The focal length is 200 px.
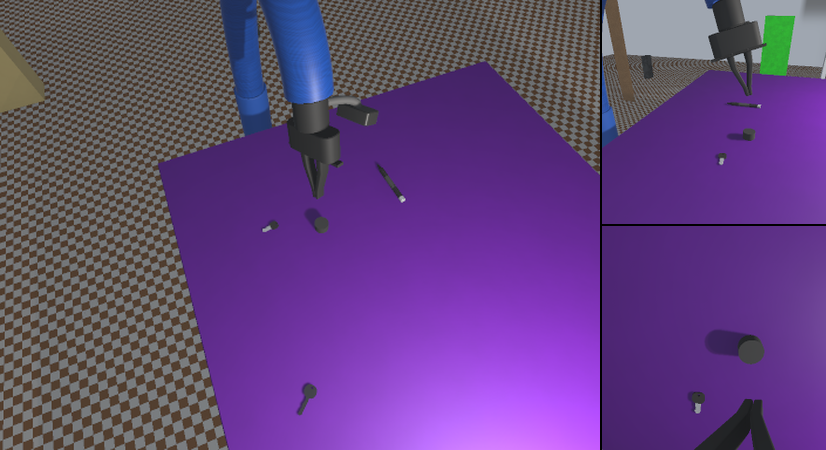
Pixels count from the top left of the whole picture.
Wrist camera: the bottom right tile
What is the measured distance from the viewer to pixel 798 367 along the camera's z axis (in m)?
0.255

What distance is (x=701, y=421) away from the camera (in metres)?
0.297

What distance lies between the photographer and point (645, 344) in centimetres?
25.8

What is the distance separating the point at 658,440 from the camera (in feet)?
1.051

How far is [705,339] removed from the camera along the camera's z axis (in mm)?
250

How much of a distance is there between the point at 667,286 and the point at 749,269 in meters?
0.095

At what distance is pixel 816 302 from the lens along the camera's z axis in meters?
0.223

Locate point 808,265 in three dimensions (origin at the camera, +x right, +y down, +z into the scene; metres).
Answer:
(0.104, -0.087, 0.209)

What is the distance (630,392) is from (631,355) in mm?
62

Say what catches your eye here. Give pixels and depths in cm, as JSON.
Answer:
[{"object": "key", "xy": [698, 400], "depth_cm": 27.9}, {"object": "cap", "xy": [750, 349], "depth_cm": 23.0}]

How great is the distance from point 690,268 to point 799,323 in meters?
0.148

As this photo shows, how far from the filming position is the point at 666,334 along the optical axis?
0.824ft

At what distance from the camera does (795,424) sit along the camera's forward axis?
29.2 centimetres

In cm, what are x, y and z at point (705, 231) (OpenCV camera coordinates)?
(-1.7, -11.7, 20.7)
